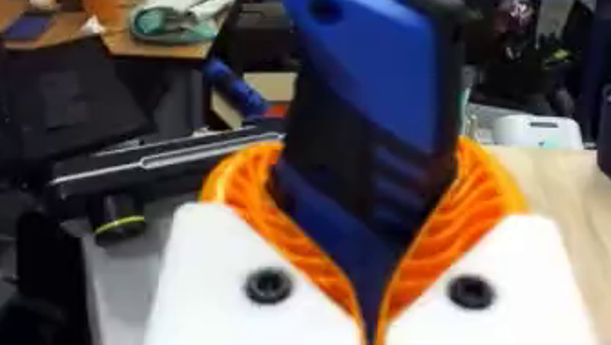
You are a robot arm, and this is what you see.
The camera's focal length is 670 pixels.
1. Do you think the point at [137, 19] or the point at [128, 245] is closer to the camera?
That would be the point at [128, 245].
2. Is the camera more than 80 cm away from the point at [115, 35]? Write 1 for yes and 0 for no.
1
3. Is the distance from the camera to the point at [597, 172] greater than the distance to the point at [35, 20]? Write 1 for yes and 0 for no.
0
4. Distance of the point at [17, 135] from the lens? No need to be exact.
About 88 cm.
